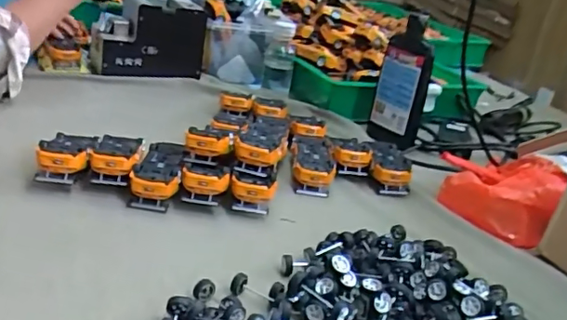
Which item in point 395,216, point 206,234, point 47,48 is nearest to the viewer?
point 206,234

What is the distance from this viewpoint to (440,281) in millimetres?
508

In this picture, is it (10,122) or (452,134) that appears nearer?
(10,122)

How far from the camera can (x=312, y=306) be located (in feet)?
1.527

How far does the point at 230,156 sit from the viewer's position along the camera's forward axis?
2.126 feet

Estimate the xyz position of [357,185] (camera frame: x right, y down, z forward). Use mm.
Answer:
(98, 34, 747)

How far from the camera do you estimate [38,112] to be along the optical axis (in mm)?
799

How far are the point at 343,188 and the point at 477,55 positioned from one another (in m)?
0.880

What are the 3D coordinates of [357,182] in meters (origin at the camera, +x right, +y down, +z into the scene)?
(0.099, 0.030, 0.752)

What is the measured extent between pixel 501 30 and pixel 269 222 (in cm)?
246.1

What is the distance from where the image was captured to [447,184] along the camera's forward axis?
71.7 cm

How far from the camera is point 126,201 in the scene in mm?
623

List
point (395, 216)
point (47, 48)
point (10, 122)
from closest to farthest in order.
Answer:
point (395, 216) → point (10, 122) → point (47, 48)

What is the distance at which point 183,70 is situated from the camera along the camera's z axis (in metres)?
0.999

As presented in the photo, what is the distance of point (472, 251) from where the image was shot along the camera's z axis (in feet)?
2.119

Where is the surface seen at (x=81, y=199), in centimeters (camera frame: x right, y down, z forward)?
(-22.2, 4.3, 61.8)

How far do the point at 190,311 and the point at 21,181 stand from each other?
290 millimetres

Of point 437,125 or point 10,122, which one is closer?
point 10,122

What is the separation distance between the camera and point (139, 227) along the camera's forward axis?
1.967 feet

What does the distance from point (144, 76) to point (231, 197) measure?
0.419 m

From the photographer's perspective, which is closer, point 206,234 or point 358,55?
point 206,234

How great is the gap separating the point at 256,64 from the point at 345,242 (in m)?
0.569

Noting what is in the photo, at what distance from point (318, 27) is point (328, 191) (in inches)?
18.06
